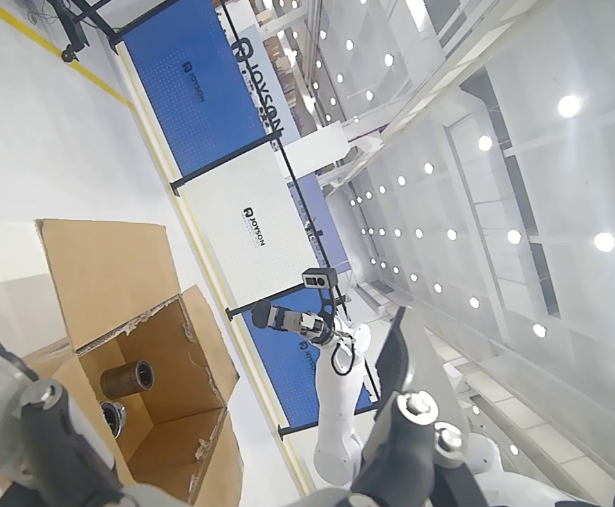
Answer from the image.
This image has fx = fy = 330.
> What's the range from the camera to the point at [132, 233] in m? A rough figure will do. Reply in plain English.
Around 0.4 m.
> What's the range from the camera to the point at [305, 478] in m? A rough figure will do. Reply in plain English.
Around 3.4 m.
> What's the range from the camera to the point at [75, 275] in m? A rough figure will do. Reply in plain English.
Around 0.3 m.
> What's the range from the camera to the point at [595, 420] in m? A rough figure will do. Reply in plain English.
Around 4.9 m.
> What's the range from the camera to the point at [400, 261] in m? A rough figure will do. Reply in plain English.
Around 7.7 m.
